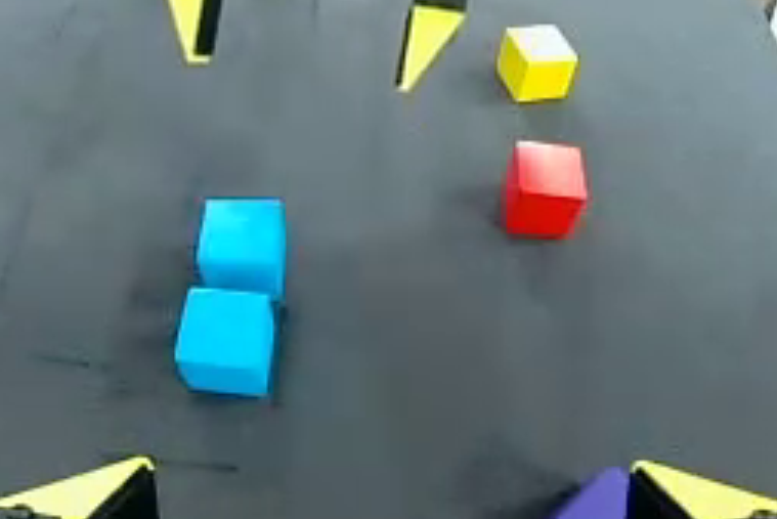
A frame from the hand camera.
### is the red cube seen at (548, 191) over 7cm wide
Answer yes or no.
No.

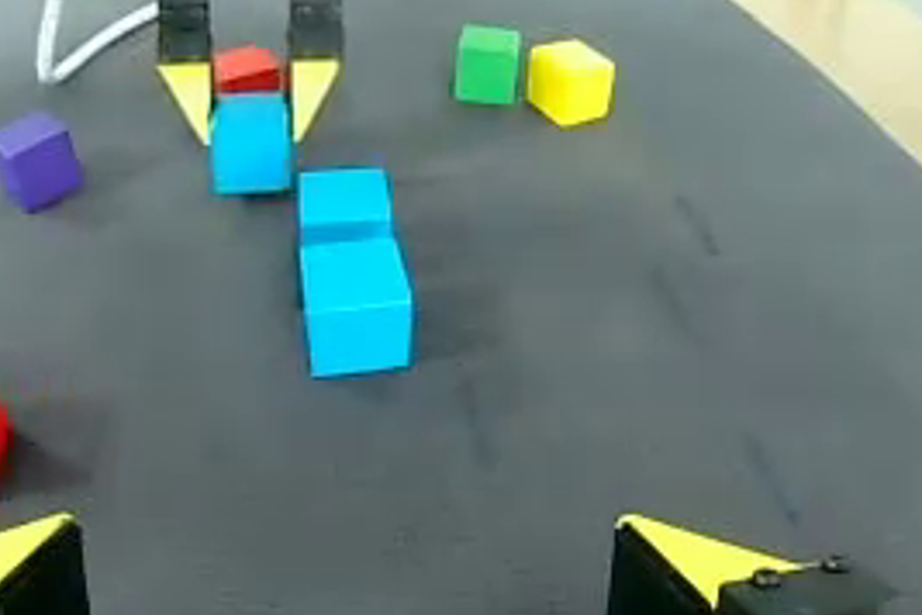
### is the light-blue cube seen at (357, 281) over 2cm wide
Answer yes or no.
Yes.

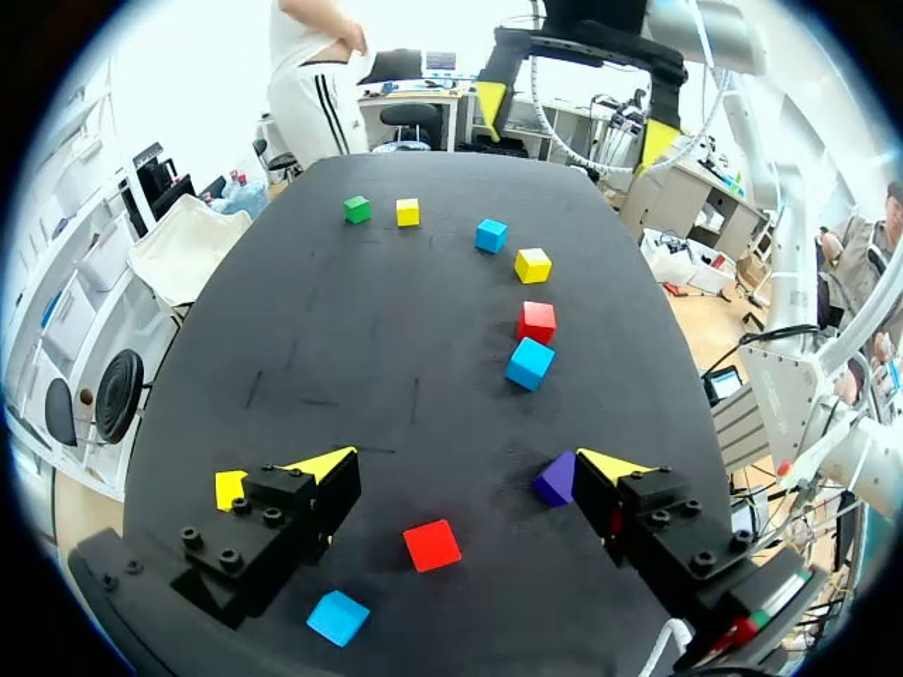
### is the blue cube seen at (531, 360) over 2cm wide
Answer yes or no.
Yes.

